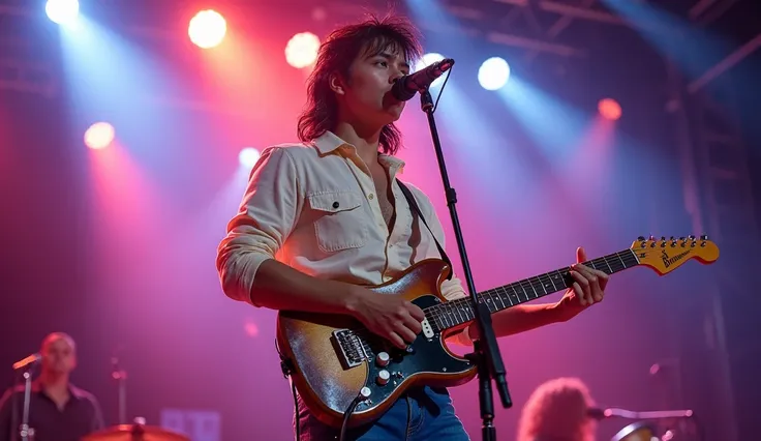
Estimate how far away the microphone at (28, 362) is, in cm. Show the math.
Edge pixels: (12, 368), (40, 355)
True span across the view: about 25.2 cm
Apparent span = sqrt((40 - 12)^2 + (368 - 355)^2) = 31 px
Focal length: about 770 px
Depth = focal length * true span / apparent span = 770 * 25.2 / 31 = 625.9 cm
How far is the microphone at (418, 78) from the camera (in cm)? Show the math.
Edge pixels: (391, 95), (454, 61)
True span across the view: about 26.1 cm
Apparent span = sqrt((454 - 391)^2 + (95 - 61)^2) = 72 px
Depth = focal length * true span / apparent span = 770 * 26.1 / 72 = 279.1 cm
